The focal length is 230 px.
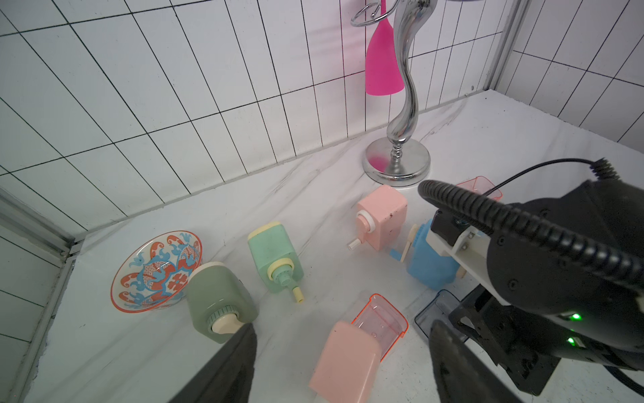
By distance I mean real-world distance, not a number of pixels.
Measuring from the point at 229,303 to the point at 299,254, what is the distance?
134 mm

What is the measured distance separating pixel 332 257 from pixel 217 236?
218 millimetres

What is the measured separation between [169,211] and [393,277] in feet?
1.496

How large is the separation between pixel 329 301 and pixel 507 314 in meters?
0.206

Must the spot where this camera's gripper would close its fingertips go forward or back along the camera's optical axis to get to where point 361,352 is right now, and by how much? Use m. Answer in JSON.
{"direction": "forward", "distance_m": 0.119}

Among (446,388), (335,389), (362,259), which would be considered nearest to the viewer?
(446,388)

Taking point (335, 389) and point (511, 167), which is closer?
point (335, 389)

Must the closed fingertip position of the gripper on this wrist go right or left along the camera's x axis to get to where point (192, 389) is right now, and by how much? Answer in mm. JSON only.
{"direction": "left", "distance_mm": 39}

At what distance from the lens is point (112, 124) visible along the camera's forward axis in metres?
0.388

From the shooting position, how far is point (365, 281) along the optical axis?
1.111ft

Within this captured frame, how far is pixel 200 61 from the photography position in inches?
15.39

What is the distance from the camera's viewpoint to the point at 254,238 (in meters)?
0.308

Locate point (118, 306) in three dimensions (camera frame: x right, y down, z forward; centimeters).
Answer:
(-27.5, 12.3, 28.7)

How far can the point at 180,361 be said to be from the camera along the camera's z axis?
290mm

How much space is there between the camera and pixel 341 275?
34.7cm

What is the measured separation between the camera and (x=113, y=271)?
1.265ft

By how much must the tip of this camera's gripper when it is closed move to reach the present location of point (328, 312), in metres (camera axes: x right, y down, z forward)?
(-0.007, 0.092, 0.219)

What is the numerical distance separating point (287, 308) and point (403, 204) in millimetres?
218

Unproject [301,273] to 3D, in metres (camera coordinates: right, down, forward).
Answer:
(-0.048, 0.100, 0.340)

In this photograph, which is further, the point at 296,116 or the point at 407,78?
the point at 296,116

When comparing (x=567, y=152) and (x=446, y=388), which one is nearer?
(x=446, y=388)

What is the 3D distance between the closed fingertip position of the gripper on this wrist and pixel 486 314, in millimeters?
164

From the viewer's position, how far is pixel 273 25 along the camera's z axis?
1.332ft

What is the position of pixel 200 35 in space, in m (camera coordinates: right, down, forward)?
(-0.219, -0.257, 0.372)

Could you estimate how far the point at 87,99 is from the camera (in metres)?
0.357

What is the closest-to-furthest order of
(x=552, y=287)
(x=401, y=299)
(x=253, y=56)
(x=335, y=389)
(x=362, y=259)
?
(x=552, y=287), (x=335, y=389), (x=401, y=299), (x=362, y=259), (x=253, y=56)

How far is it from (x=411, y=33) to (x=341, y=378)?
0.423m
